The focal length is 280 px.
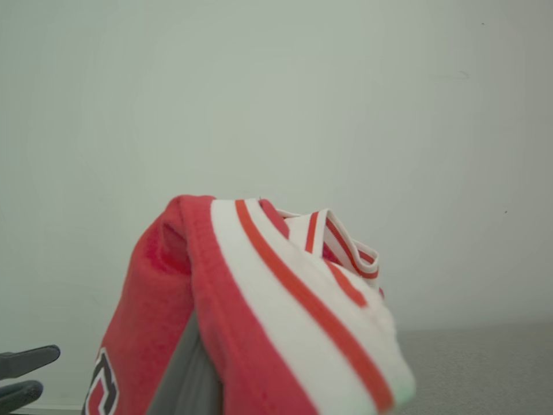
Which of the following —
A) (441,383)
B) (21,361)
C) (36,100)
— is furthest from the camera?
(36,100)

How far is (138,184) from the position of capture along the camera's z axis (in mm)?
599

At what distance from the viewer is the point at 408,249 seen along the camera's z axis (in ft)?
2.128

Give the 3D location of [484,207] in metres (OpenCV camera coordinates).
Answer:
(0.451, 0.000, 0.646)

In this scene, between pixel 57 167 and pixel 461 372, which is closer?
pixel 461 372

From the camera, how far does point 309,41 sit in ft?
1.957

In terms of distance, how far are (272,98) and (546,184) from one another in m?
0.625

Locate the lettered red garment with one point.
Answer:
[256,299]

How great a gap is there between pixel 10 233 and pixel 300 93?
740 millimetres

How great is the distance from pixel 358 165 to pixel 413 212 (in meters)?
0.162

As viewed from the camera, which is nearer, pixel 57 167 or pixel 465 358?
pixel 465 358

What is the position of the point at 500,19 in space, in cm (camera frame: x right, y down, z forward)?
(45.5, -38.2, 61.3)

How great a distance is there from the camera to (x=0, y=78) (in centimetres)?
55.5

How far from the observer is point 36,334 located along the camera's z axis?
611mm

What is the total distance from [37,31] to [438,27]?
2.738 ft

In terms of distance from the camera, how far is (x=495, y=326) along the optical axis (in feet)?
2.180

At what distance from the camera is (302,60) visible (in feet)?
1.965

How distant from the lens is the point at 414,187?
0.635 metres
